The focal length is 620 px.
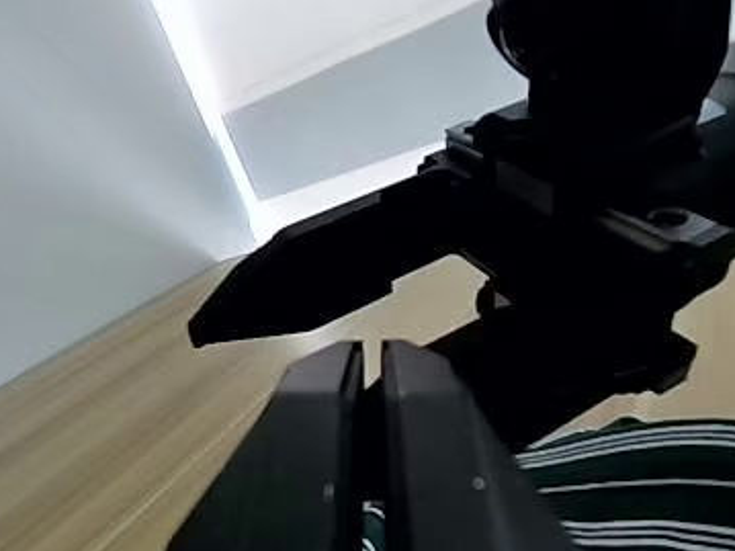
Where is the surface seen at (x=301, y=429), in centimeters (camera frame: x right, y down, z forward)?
(-0.8, 1.9, 7.6)

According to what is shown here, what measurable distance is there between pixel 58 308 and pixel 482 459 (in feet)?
2.530

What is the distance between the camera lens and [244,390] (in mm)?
459

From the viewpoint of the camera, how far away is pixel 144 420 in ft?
1.546

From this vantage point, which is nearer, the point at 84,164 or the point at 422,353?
the point at 422,353

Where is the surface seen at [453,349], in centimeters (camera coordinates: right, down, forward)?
(1.9, 1.7, 14.0)

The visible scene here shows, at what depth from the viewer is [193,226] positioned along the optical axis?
0.917m

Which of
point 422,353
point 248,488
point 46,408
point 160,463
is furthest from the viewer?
point 46,408

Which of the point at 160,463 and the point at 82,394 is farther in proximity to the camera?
the point at 82,394

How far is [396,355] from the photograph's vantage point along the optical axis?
93 mm

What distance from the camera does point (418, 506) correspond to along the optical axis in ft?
0.205

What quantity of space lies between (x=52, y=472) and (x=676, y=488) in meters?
0.407

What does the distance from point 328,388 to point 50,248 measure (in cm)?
75.5

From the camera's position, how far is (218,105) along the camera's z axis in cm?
96.4

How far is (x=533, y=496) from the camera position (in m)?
0.065

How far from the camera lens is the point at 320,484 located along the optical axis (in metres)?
0.067

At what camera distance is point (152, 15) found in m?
0.904

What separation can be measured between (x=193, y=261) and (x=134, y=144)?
0.593ft

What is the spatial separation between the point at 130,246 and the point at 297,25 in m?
0.384

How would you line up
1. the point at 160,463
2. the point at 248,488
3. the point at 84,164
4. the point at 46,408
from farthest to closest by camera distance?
the point at 84,164 > the point at 46,408 > the point at 160,463 > the point at 248,488

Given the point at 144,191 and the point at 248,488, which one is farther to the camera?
the point at 144,191

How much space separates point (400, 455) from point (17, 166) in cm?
78.0

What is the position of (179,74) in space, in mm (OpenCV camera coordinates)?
(-281, -299, 928)
